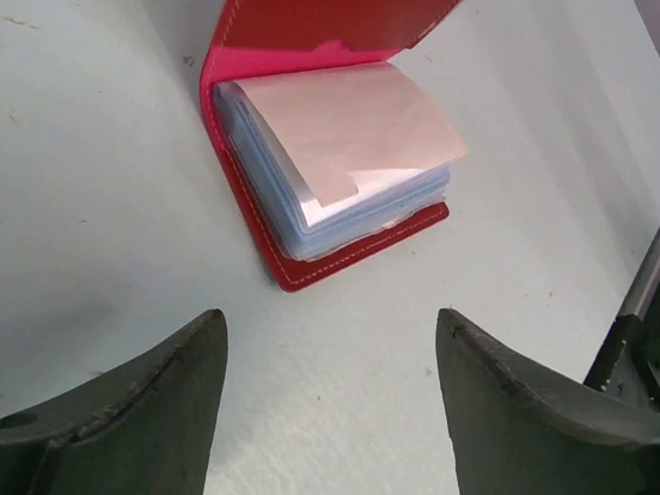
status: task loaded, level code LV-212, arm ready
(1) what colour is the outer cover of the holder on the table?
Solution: the cover is dark red.
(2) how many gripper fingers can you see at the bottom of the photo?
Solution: two fingers
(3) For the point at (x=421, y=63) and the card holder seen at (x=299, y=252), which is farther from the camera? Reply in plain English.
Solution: The point at (x=421, y=63) lies farther out.
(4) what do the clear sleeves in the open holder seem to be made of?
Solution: clear plastic
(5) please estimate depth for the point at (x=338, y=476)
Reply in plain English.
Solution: Maybe 18.9 centimeters.
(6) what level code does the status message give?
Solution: LV-212
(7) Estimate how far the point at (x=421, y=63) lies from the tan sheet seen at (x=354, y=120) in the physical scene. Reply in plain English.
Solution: I get 9.7 centimeters.
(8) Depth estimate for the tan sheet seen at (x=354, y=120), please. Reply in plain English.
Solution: Estimated at 20.6 centimeters.
